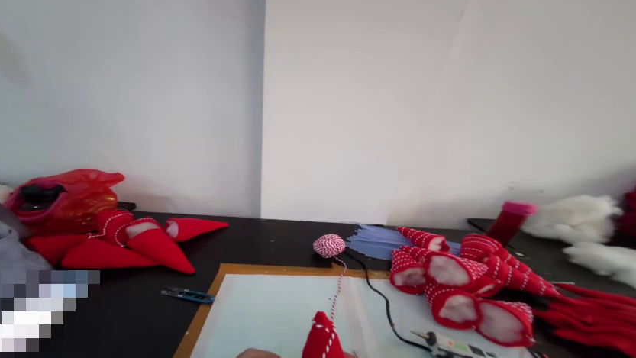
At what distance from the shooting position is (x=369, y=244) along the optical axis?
0.66m

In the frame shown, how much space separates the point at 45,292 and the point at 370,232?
70.8 cm

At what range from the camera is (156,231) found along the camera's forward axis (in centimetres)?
53.6

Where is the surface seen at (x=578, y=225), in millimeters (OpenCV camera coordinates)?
(859, 208, 802)

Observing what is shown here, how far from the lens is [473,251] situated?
603 mm

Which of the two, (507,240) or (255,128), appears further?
(507,240)

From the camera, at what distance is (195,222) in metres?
0.59

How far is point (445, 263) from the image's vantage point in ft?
1.46

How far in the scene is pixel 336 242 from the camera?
57.6 cm

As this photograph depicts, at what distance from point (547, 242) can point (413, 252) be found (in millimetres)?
630

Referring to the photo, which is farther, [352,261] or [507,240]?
[507,240]

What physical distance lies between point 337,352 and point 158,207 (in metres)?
0.81

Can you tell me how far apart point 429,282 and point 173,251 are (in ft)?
1.83

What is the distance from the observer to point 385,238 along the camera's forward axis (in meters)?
0.69

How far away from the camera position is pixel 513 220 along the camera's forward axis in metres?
0.72

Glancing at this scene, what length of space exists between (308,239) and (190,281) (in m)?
0.34

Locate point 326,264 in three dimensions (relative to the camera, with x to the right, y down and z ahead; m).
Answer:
(0.020, 0.276, 0.556)

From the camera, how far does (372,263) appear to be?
0.57 metres

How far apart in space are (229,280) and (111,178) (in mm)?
547

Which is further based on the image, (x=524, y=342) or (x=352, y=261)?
(x=352, y=261)

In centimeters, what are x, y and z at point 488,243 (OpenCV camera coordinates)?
(44.3, 22.5, 61.9)

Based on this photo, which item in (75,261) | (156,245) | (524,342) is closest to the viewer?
(524,342)

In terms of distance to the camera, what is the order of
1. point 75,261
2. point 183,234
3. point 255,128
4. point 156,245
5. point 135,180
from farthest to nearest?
point 135,180
point 255,128
point 183,234
point 156,245
point 75,261
